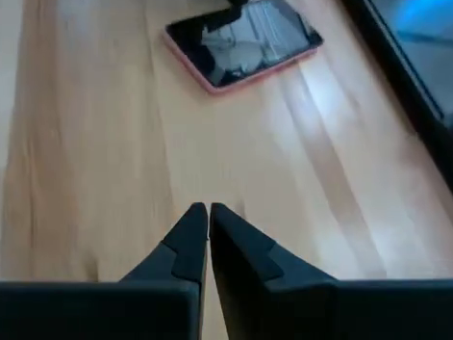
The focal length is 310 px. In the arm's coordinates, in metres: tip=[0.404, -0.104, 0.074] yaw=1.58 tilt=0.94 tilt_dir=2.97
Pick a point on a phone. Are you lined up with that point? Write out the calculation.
Phone: at (237, 42)
Where the gripper would land, going straight down: (172, 272)
Offset right in the picture: about 0.049 m
Offset up in the picture: about 0.197 m
Picture right, in the arm's axes = (cos(yaw), sin(yaw)) = (cos(1.58), sin(1.58)) = (-0.009, 1.000)
Picture up, in the arm's axes = (-sin(yaw), cos(yaw)) = (-1.000, -0.009)
Move = offset right * picture right + offset up * picture up = 0.049 * (-0.009, 1.000) + 0.197 * (-1.000, -0.009) = (-0.197, 0.047) m
New position = tip + move = (0.404, -0.104) + (-0.197, 0.047) = (0.207, -0.057) m
Distance to move = sqrt((-0.197)^2 + 0.047^2) = 0.203 m
Lined up (within 0.02 m)? 0.203 >= 0.02, so no
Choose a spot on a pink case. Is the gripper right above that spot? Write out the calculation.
Pink case: at (213, 90)
Where the gripper would land, going straight down: (172, 272)
Offset right in the picture: about 0.026 m
Offset up in the picture: about 0.138 m
Picture right, in the arm's axes = (cos(yaw), sin(yaw)) = (cos(1.58), sin(1.58)) = (-0.009, 1.000)
Picture up, in the arm's axes = (-sin(yaw), cos(yaw)) = (-1.000, -0.009)
Move = offset right * picture right + offset up * picture up = 0.026 * (-0.009, 1.000) + 0.138 * (-1.000, -0.009) = (-0.138, 0.025) m
New position = tip + move = (0.404, -0.104) + (-0.138, 0.025) = (0.266, -0.079) m
Distance to move = sqrt((-0.138)^2 + 0.025^2) = 0.140 m
Lined up (within 0.02 m)? 0.140 >= 0.02, so no
